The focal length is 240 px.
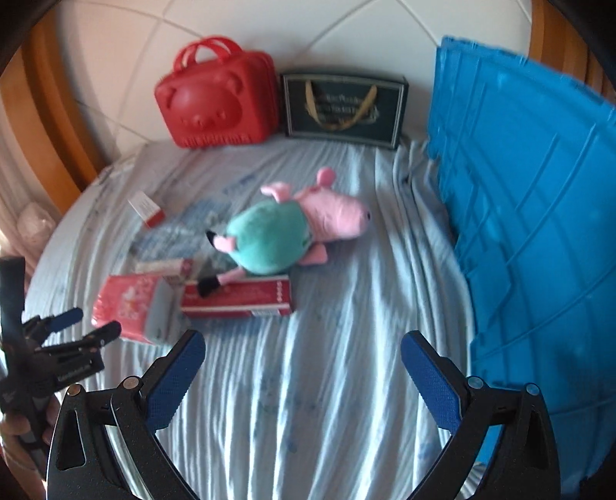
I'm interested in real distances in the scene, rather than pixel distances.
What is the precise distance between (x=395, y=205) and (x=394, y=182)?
0.062 metres

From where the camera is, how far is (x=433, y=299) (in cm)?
26.2

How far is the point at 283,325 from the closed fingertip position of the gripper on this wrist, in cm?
15.4

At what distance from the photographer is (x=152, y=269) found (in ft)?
1.094

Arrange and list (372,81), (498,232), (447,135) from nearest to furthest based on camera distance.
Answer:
(498,232), (447,135), (372,81)

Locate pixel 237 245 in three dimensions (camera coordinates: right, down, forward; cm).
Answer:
(-7.3, -1.8, 25.7)

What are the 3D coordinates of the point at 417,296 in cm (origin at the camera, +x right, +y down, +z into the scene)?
(14.3, 4.5, 27.5)

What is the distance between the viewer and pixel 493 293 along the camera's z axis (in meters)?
0.174

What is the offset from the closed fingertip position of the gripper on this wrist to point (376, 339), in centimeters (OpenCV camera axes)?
(8.2, 5.3, 12.6)

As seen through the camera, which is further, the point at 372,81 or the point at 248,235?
the point at 372,81

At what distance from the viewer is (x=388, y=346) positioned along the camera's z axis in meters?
0.247

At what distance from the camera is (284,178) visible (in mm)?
434

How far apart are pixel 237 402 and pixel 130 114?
845mm

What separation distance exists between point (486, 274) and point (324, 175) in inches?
9.33

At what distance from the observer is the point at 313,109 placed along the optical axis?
0.433m

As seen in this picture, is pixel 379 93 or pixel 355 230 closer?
pixel 355 230

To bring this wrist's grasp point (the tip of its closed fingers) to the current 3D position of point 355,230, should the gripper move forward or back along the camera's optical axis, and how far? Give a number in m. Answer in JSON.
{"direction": "forward", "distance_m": 0.130}

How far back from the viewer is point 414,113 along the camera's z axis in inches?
20.65

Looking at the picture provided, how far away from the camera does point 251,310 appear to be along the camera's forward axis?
0.267 m

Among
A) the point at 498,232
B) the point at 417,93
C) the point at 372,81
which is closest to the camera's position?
the point at 498,232

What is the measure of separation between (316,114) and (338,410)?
0.524 meters

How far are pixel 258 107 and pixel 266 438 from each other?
0.551 metres

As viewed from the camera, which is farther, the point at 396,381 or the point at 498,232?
the point at 396,381

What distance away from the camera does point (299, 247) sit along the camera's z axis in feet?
0.869

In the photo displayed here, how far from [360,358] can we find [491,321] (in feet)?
0.486

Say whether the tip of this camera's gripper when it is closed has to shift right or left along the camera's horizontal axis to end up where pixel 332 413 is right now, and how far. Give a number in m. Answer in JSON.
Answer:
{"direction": "right", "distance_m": 0.029}

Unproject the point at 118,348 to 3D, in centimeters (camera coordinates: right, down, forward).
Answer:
(-27.8, 13.0, 25.9)
